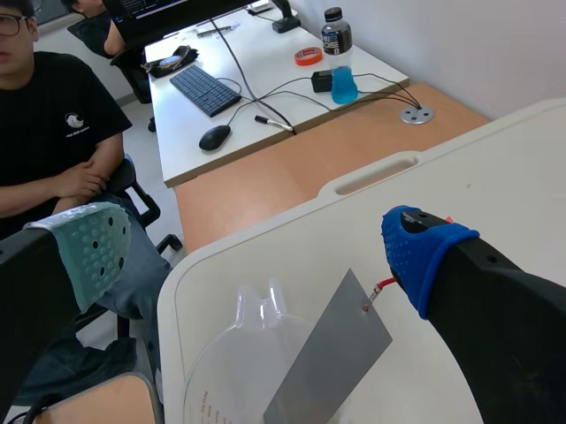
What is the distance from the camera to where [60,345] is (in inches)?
40.68

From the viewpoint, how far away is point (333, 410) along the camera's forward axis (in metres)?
0.171

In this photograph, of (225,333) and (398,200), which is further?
(398,200)

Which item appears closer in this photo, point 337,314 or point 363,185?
point 337,314

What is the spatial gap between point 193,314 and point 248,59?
112.9 cm

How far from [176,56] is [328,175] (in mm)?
1019

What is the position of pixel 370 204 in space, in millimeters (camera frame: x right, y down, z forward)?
(88, -6, 369)

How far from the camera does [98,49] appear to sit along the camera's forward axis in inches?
86.90

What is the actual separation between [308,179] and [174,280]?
17.61 inches

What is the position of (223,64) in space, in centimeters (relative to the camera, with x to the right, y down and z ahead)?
(-24.0, -54.3, 127.8)

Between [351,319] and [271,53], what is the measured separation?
4.070ft

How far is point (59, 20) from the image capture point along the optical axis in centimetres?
257.9

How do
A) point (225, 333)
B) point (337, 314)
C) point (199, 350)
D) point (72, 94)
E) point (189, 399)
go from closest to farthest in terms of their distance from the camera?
point (337, 314) → point (189, 399) → point (225, 333) → point (199, 350) → point (72, 94)

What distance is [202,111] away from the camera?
106.7cm

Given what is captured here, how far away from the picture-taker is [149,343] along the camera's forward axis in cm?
119.7

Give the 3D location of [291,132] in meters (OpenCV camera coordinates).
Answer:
(0.009, -0.200, 0.888)

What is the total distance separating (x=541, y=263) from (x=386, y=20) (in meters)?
0.880

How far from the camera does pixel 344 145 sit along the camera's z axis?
80.4cm

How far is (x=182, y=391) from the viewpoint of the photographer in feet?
0.929

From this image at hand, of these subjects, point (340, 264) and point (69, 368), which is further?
point (69, 368)

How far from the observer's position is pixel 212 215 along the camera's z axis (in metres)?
0.748

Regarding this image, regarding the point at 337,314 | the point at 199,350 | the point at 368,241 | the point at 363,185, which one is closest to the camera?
the point at 337,314

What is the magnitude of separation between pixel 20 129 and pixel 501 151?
110.0 cm
